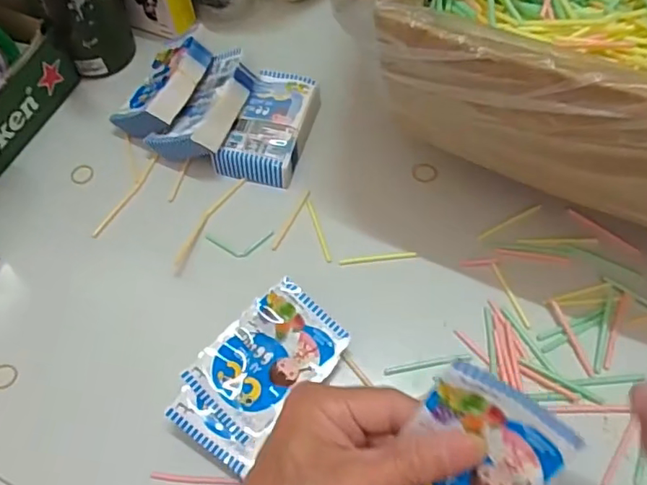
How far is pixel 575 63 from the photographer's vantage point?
302 mm

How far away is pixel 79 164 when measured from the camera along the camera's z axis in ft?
1.654

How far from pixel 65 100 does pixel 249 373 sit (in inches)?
13.80

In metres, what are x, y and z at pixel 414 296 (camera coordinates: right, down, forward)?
(0.071, 0.043, 0.435)

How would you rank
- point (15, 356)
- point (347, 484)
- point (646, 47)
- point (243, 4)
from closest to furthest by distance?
point (347, 484) < point (646, 47) < point (15, 356) < point (243, 4)

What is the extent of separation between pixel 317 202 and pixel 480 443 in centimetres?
26.3

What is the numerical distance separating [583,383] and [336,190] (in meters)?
0.240

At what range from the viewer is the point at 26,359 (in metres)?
0.462

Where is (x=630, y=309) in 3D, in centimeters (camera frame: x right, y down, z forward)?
(22.9, 5.0, 41.6)

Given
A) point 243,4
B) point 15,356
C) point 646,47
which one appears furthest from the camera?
point 243,4

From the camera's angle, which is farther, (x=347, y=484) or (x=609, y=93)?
(x=609, y=93)

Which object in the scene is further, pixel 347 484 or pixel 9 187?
pixel 9 187

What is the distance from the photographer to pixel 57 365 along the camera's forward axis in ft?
1.544

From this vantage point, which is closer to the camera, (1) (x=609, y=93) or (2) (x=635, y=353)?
(1) (x=609, y=93)

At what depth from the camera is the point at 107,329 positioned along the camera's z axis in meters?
0.478

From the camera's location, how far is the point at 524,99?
308 mm

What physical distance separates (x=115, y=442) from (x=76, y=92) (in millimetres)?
338

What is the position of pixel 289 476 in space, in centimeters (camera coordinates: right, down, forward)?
(-1.5, 10.6, 25.2)

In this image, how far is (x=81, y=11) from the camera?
0.495 meters

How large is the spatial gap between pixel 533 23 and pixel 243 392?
327 mm

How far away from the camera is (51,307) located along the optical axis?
0.469 m

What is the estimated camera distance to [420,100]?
365mm

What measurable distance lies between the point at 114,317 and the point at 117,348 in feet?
0.094
